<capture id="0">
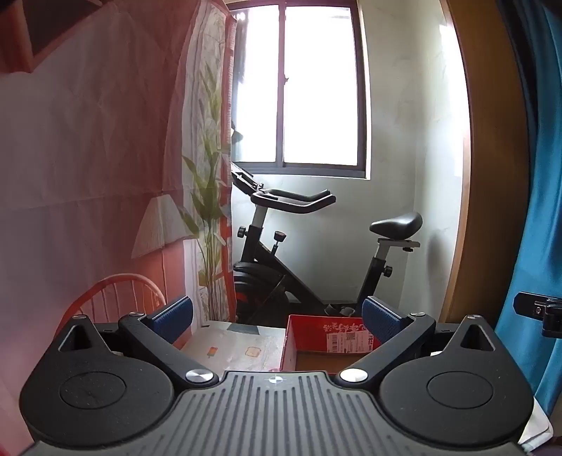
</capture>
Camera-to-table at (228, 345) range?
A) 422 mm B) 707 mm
B)

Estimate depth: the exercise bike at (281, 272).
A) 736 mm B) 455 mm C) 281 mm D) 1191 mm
D)

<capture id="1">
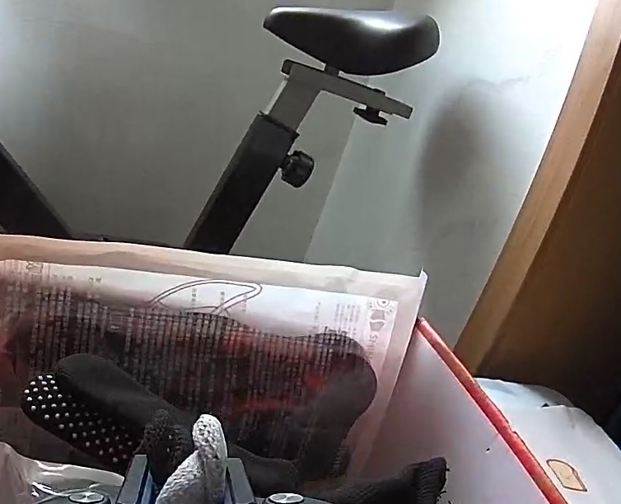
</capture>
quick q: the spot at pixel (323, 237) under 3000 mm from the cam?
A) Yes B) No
A)

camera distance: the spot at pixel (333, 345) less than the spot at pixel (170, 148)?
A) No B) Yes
B)

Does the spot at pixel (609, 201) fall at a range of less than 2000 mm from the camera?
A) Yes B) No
A)

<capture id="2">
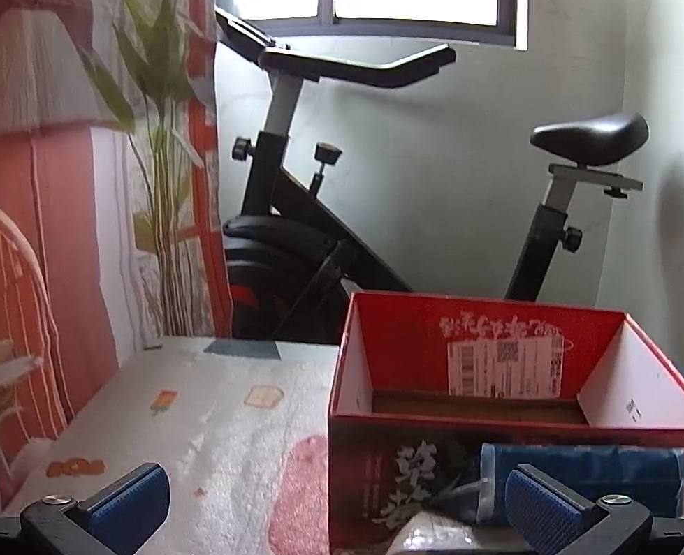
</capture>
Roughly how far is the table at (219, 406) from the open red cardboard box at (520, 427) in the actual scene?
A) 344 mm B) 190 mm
A)

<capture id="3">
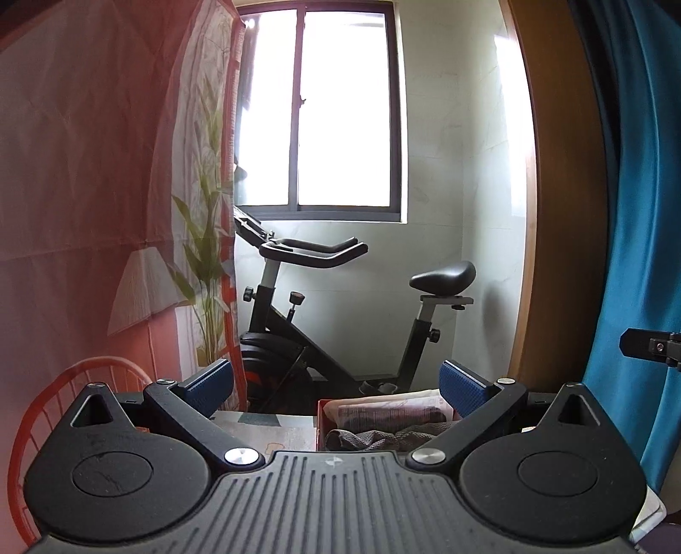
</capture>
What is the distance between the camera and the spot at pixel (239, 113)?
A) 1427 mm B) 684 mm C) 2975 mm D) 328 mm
A)

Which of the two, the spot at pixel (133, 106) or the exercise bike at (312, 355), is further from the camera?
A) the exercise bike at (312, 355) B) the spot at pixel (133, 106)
A)

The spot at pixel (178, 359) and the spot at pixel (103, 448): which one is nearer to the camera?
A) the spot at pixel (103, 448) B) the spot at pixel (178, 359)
A)

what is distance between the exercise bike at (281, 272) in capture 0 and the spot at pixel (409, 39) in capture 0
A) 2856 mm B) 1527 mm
B)

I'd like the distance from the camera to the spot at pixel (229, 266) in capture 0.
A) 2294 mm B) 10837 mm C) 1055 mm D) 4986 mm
C)

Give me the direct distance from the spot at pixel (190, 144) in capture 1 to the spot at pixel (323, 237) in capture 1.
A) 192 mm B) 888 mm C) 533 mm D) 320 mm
D)

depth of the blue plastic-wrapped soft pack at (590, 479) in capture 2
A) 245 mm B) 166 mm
A)

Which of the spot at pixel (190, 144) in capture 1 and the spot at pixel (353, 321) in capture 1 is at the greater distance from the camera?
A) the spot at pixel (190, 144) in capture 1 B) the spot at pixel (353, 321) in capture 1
A)

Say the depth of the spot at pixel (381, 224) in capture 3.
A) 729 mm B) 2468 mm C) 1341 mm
C)

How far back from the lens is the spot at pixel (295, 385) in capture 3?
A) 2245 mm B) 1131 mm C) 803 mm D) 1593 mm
B)

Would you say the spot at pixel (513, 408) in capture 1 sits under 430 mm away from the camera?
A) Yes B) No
B)

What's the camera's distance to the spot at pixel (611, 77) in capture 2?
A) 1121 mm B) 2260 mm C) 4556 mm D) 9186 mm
A)

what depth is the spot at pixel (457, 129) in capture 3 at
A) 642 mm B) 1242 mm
B)

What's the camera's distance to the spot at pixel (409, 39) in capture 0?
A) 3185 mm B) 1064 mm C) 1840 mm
B)

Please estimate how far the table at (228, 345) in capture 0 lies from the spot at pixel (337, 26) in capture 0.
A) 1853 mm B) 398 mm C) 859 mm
A)

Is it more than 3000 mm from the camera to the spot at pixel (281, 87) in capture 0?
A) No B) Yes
A)

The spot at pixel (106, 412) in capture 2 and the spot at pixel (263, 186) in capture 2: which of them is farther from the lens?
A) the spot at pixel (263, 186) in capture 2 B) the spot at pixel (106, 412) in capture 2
A)

